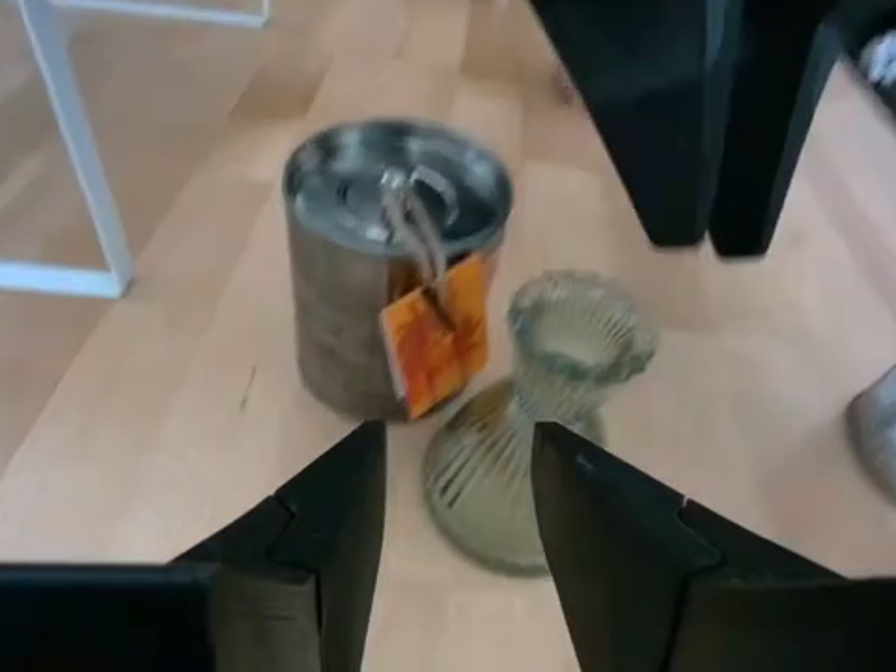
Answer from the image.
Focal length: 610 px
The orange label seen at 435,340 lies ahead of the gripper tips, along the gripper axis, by 8.3 cm.
